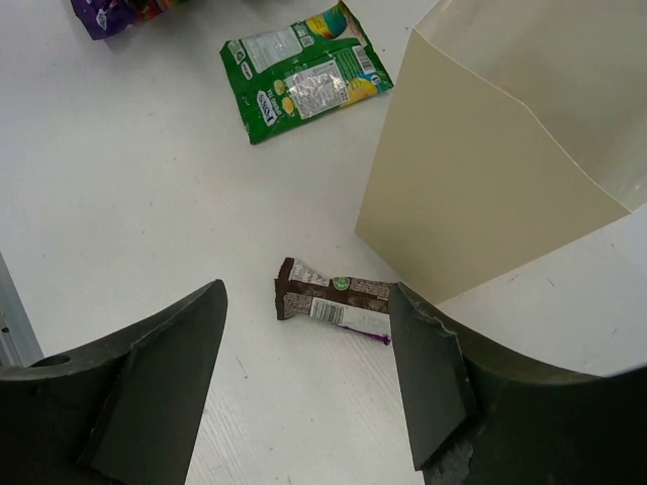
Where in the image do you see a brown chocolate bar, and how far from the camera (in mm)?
[334, 300], 367 mm

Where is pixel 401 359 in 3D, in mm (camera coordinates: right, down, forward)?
(26, 36, 130)

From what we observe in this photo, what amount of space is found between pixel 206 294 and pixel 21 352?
36.2 cm

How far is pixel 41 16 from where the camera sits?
1.612 ft

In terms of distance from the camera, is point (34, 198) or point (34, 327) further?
point (34, 198)

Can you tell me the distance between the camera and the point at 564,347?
0.385m

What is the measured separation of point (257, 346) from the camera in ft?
1.247

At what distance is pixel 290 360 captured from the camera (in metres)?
0.377

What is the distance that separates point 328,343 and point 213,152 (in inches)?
9.56

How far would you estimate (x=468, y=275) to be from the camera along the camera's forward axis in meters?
0.282

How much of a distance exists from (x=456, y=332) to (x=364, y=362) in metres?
0.296

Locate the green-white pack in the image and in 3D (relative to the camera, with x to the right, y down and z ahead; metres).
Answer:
(303,72), at (-0.022, -0.196, 0.439)

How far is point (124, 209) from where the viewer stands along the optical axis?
419 mm

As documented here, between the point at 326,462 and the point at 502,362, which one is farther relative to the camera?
the point at 326,462

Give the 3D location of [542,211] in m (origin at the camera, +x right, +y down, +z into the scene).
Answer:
(0.100, -0.017, 0.180)

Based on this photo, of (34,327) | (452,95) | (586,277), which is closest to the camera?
(452,95)

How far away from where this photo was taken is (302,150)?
0.443 m

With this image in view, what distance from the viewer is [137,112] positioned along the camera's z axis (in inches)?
17.87

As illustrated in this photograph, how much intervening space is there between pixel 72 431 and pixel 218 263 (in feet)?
1.149
